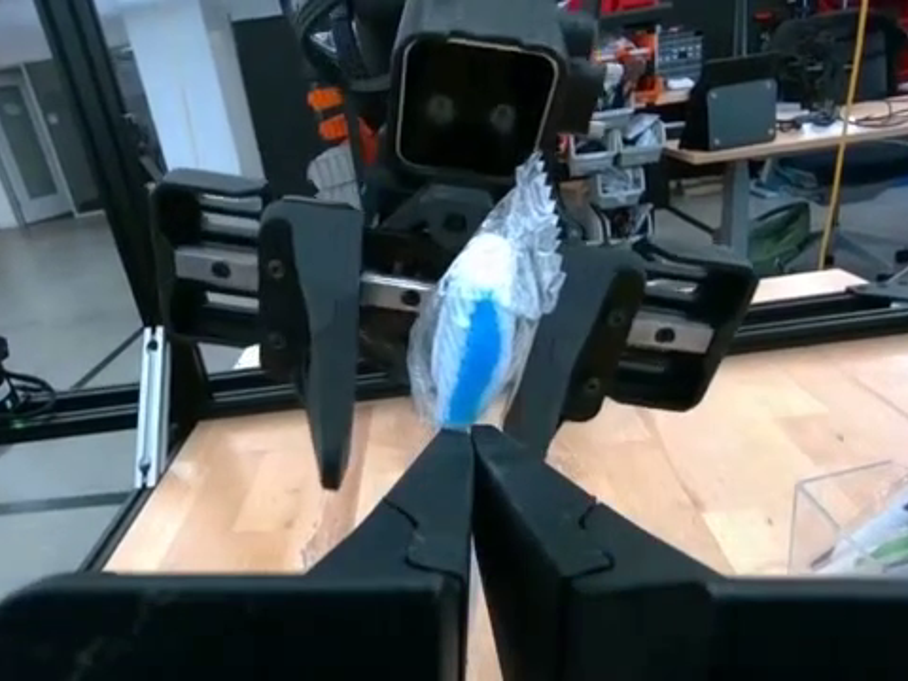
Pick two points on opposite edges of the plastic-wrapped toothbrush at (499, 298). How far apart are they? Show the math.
Physical size ≈ 1.9 cm
Opposite edges: (451, 267), (536, 323)
Size in the image = sqrt((536 - 451)^2 + (323 - 267)^2) = 102 px
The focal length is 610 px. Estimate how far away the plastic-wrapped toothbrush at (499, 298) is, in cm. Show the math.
Depth = focal length * physical size / size in the image = 610 * 1.9 / 102 = 11.4 cm
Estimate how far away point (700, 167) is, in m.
1.97
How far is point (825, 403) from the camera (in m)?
0.48
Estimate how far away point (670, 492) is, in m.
0.42
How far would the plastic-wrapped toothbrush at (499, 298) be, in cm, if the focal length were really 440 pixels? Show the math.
Depth = focal length * physical size / size in the image = 440 * 1.9 / 102 = 8.2 cm
